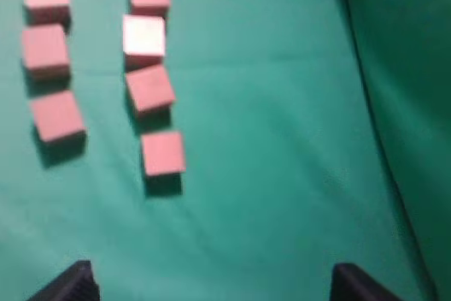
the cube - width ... 3cm
